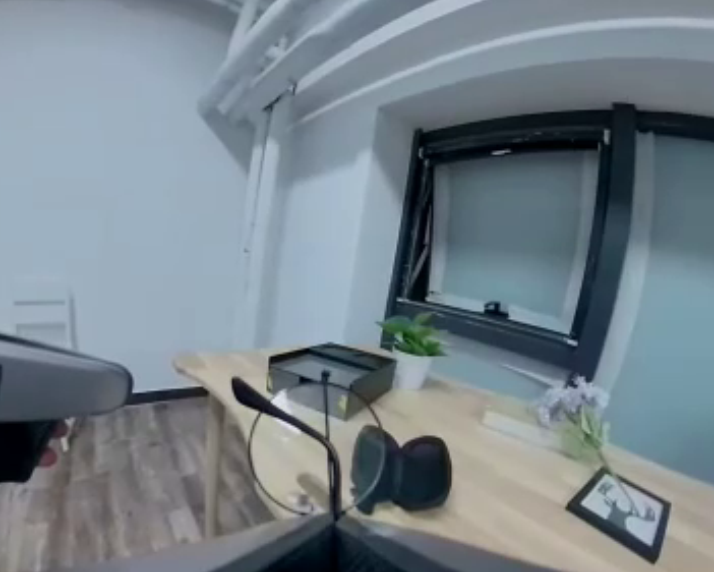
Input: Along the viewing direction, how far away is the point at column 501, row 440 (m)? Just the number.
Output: 0.531
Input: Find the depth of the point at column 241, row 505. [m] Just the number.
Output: 1.035
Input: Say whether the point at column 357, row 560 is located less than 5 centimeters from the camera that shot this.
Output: No.
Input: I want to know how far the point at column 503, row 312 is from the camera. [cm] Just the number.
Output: 135.9
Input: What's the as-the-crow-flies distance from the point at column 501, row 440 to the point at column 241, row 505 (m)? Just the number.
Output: 1.133
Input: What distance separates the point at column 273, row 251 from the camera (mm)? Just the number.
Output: 1921
